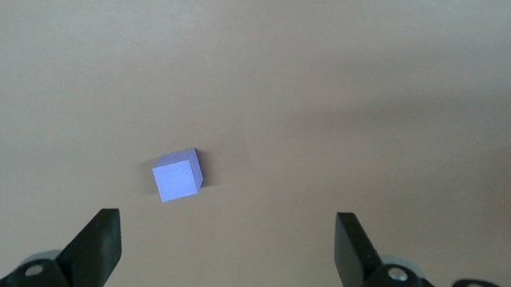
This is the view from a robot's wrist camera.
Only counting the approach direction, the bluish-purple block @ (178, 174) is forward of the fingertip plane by four hundred fourteen millimetres.
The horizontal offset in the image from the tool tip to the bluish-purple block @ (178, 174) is one hundred eight millimetres left.
